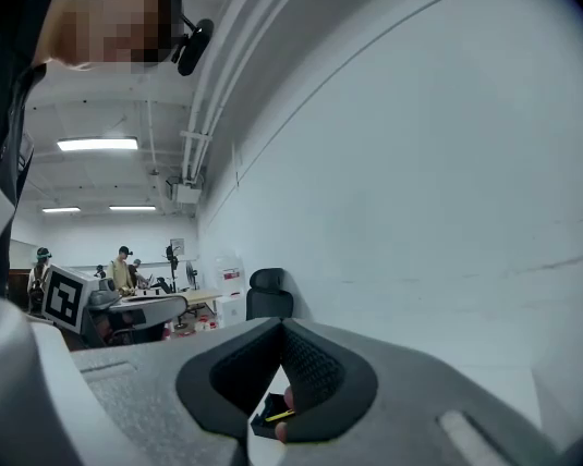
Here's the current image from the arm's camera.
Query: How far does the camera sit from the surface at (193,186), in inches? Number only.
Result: 120.5
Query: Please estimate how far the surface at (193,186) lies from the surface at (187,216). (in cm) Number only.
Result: 236.5
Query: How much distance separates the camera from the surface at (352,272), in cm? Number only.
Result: 70.2
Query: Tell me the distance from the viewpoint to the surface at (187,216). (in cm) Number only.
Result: 491.5
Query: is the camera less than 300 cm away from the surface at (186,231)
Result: No
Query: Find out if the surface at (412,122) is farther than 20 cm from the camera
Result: Yes
